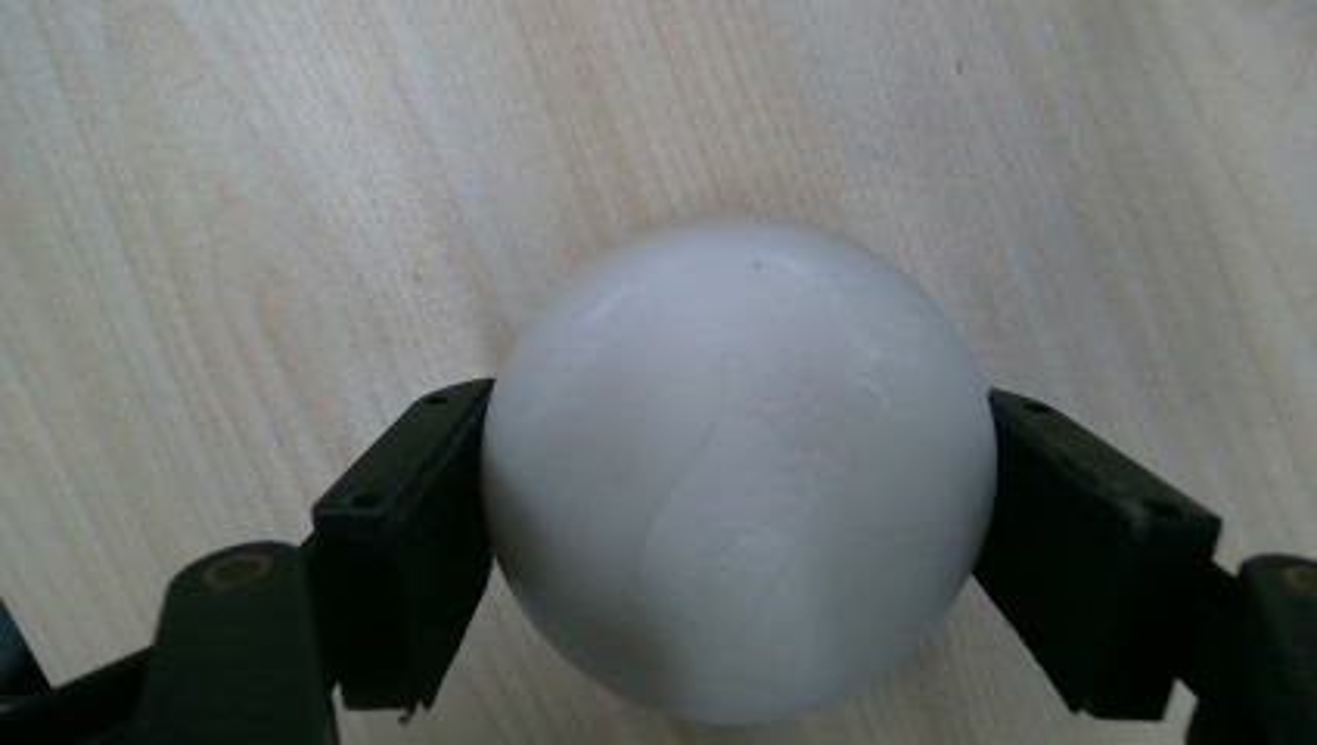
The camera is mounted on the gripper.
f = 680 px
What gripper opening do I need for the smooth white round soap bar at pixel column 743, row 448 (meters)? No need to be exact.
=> 0.06
